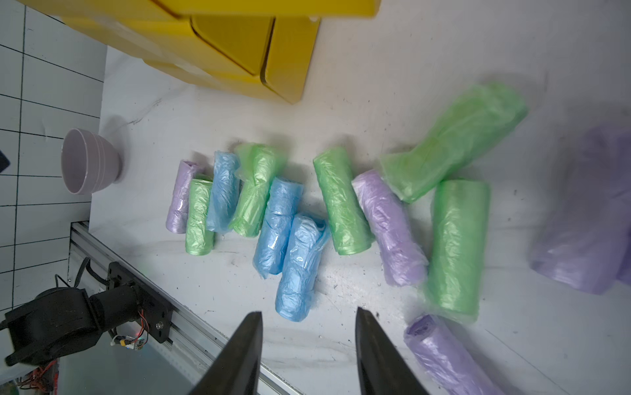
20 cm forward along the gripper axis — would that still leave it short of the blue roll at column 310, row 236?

No

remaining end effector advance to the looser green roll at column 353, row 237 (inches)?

4.6 in or so.

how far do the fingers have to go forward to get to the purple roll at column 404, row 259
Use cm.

9.2 cm or so.

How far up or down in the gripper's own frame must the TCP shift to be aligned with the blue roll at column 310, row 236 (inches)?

The up/down offset of the blue roll at column 310, row 236 from the tool axis, in the gripper's own frame, is 2.1 in down.

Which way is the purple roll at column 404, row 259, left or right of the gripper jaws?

My answer: right.

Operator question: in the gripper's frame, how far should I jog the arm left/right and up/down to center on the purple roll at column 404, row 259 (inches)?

To center the purple roll at column 404, row 259 on the tool axis, the gripper moves 3.3 in to the right and 1.9 in down.

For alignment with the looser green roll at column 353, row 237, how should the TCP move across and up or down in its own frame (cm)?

Move the gripper 4.4 cm to the right and 4.3 cm down.

